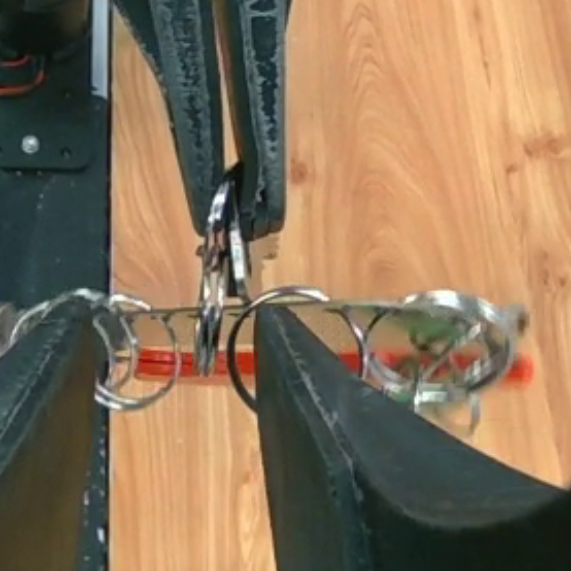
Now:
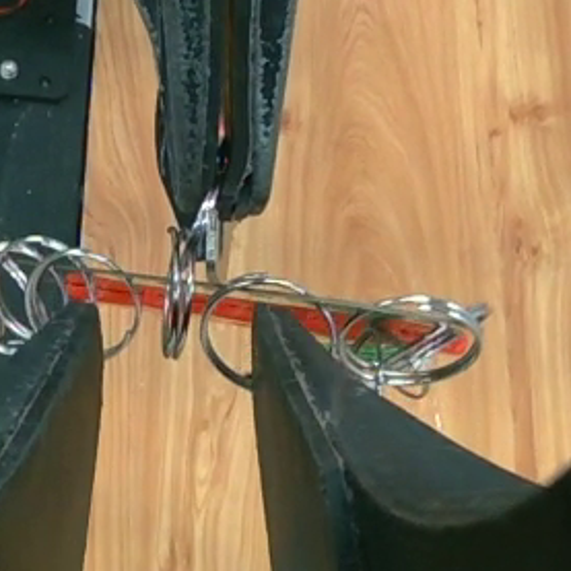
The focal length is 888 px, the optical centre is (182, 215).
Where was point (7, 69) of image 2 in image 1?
[29, 143]
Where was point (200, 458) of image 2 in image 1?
[244, 512]
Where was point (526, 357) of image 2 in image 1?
[565, 389]
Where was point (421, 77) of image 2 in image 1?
[432, 120]
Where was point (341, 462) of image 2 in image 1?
on the gripper
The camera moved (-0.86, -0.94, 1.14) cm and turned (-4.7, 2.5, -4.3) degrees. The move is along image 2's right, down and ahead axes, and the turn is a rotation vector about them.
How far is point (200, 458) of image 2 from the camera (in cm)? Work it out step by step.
In image 1: (244, 512)
Lens distortion: small
Without the rotation = (244, 512) rotated by (4.7, -2.5, 4.3) degrees = (185, 435)
Parallax in y = 435 − 458 = -23 px
Pixels from centre = 435 − 215 = 220 px
Depth = (focal length × move down − pixels from centre × move ahead) / parallax = (888 × (-0.94) − 220 × 1.14) / (-23) = (-834.72 − 250.8) / (-23) = -1085.52 / (-23) = 47.2 cm
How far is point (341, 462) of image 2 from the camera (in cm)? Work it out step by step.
In image 1: it moves with the camera, so can't triangulate
Depth ≈ 8.1 cm
